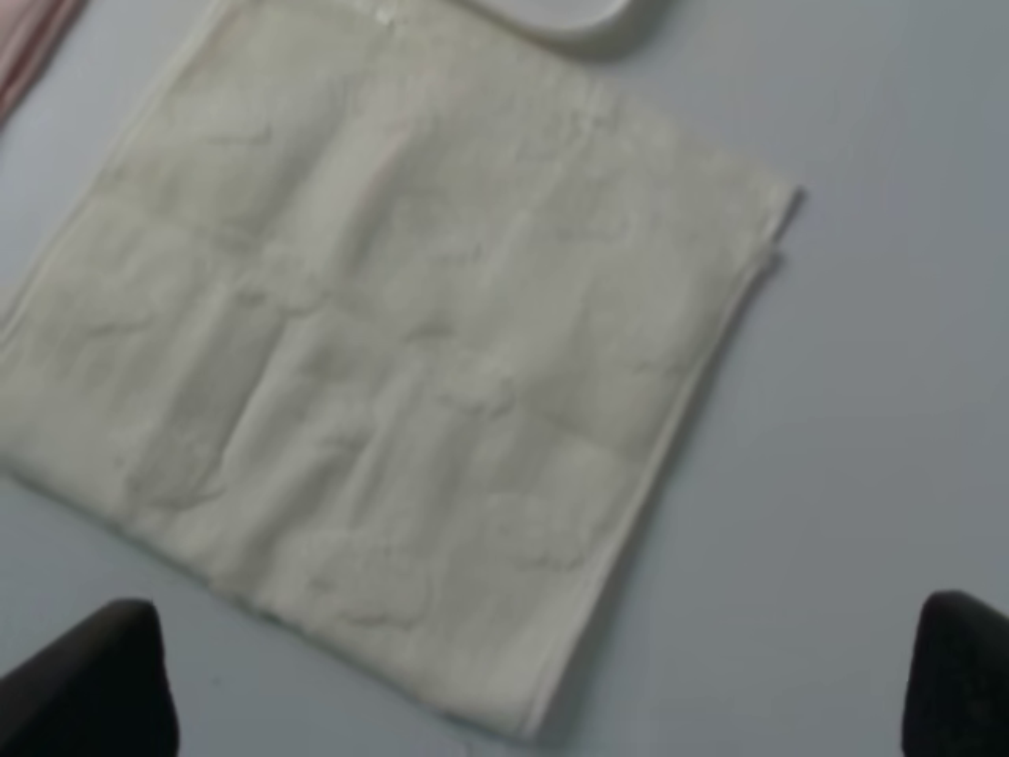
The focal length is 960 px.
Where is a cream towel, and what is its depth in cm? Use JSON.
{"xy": [396, 380], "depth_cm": 38.3}
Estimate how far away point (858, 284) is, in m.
0.402
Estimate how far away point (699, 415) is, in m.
0.389
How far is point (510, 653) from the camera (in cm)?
36.6
